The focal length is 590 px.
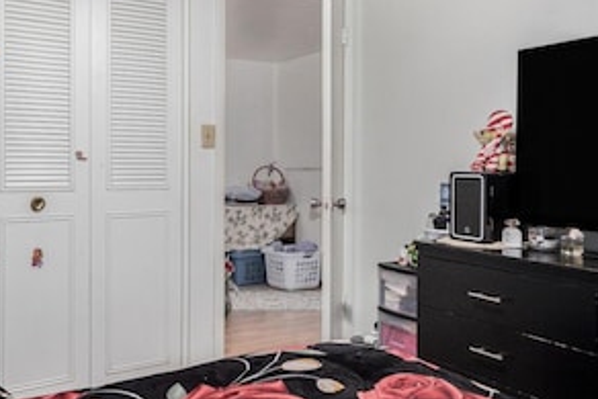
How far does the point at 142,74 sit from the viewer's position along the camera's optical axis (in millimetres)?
2902

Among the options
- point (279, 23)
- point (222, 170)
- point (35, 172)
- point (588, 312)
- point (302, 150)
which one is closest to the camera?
point (588, 312)

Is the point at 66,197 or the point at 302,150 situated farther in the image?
the point at 302,150

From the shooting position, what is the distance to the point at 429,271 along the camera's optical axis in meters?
2.66

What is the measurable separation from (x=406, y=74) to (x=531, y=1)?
784 mm

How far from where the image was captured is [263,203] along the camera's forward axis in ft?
18.7

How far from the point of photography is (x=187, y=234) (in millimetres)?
3087

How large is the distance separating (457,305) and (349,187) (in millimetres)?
1306

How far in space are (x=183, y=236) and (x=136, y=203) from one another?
0.31 meters

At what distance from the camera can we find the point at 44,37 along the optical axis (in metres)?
2.62

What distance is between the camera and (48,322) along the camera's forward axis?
8.90 ft

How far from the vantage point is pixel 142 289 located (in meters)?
2.98

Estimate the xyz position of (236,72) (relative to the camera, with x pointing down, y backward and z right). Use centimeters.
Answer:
(-134, -610, -67)

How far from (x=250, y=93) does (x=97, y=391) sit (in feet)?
16.4

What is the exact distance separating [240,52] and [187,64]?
2.85 meters

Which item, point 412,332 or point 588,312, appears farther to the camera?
point 412,332

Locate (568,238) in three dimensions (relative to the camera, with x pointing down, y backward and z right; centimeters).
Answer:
(14, -245, 105)

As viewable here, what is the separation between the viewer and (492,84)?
2.86 metres

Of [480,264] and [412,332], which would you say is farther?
[412,332]

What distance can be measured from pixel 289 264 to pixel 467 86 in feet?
8.13

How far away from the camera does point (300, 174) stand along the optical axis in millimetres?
5958

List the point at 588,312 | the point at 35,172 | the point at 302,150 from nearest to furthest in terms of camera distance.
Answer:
1. the point at 588,312
2. the point at 35,172
3. the point at 302,150

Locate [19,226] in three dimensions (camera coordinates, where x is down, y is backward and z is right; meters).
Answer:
(0.12, -2.61, -1.27)
